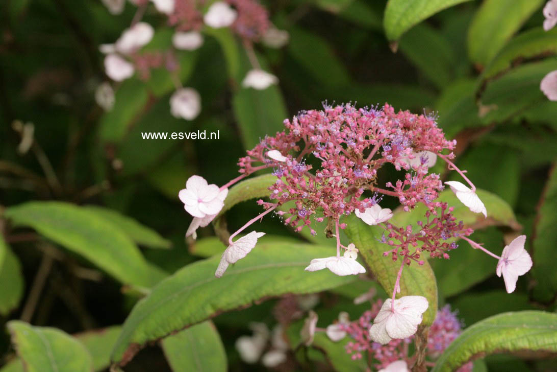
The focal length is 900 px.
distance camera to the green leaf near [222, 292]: 470 mm.
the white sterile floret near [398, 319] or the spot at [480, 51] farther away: The spot at [480, 51].
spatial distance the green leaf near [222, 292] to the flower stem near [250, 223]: 83 mm.
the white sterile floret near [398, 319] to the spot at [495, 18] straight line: 331 mm.
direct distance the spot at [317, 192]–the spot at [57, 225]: 289 mm.
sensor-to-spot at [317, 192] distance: 389 mm.
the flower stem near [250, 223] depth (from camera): 399 mm.
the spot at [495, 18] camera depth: 641 mm.
